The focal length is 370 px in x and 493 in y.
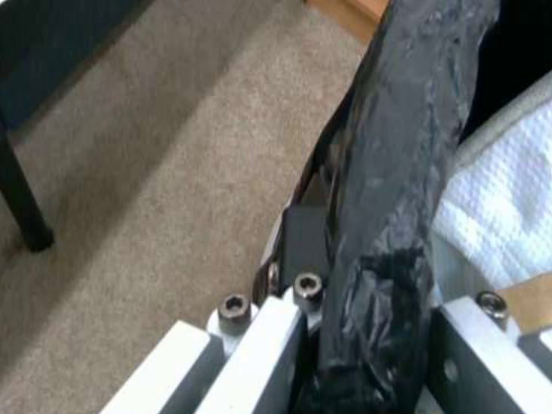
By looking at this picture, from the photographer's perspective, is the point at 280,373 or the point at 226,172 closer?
the point at 280,373

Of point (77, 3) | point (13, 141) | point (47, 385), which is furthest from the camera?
point (13, 141)

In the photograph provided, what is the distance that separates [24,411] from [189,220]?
0.245 m

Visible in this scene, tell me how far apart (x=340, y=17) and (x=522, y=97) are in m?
0.684

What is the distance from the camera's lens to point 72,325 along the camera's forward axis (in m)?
0.458

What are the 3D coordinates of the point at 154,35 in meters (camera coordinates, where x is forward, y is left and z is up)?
(0.653, 0.210, 0.224)

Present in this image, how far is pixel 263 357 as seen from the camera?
0.243 ft

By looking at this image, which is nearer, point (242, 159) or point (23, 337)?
point (23, 337)

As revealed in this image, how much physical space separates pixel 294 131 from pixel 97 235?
1.100 feet

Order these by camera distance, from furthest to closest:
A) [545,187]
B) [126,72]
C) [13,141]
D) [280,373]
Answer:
[126,72] > [13,141] > [545,187] > [280,373]

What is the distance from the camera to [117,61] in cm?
61.5

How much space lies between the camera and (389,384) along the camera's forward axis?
0.070 metres

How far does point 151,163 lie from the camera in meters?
0.563

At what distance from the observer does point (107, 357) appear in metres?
0.455

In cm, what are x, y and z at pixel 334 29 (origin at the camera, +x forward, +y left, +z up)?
(79.0, -12.8, 28.9)

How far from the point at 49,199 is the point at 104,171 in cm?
7.2

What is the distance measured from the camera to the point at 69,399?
0.431 meters

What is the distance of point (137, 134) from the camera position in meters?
0.574

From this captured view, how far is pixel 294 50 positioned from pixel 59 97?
413 mm

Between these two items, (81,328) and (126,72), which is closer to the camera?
(81,328)

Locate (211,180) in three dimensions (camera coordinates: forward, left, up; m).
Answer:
(0.579, 0.097, 0.032)

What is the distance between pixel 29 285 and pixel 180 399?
48.0cm

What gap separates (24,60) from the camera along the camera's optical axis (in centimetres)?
30.7
